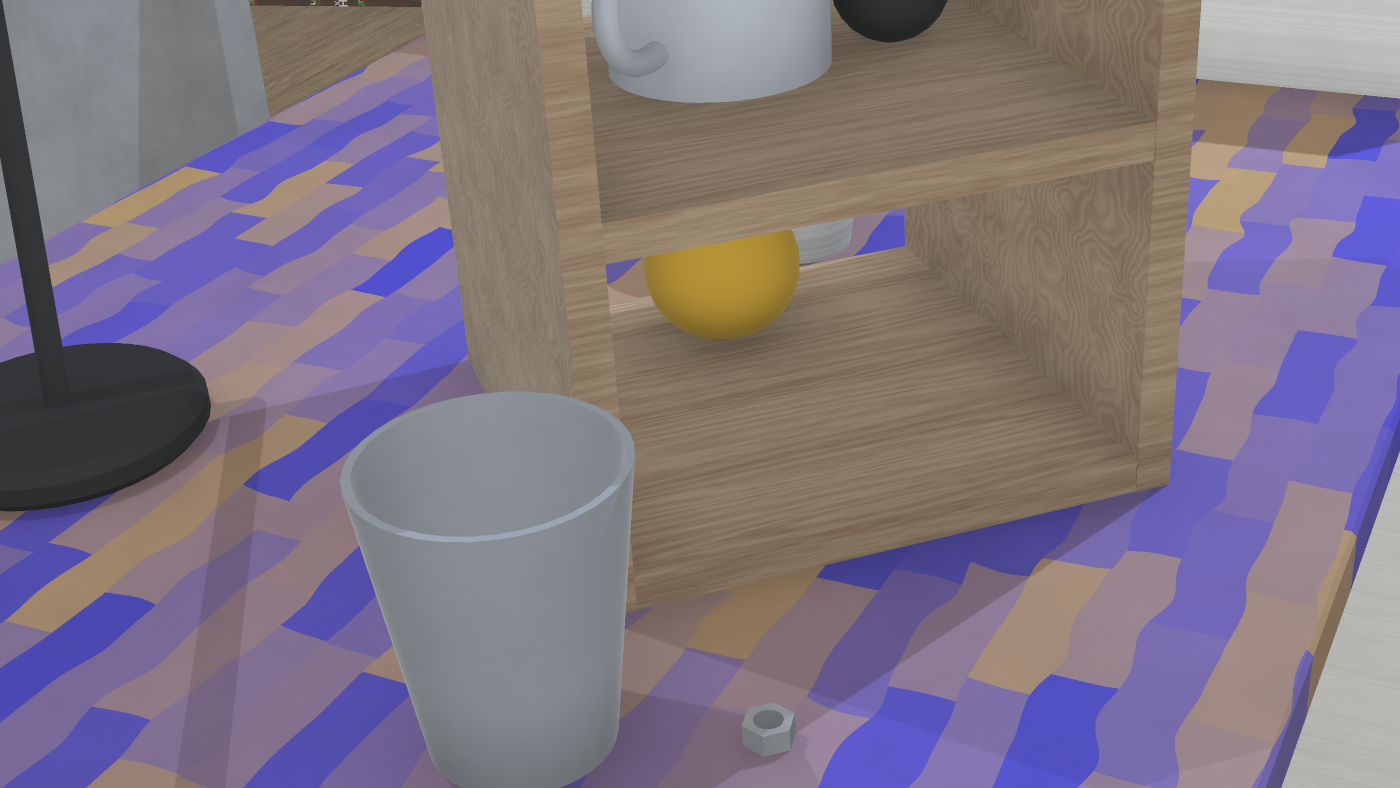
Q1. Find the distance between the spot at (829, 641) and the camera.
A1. 680 millimeters.

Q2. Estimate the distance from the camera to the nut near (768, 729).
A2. 625 millimeters.

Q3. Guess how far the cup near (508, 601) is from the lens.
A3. 568 millimeters.

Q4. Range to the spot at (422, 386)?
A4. 871 millimeters.

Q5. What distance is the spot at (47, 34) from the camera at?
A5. 1327 millimeters.

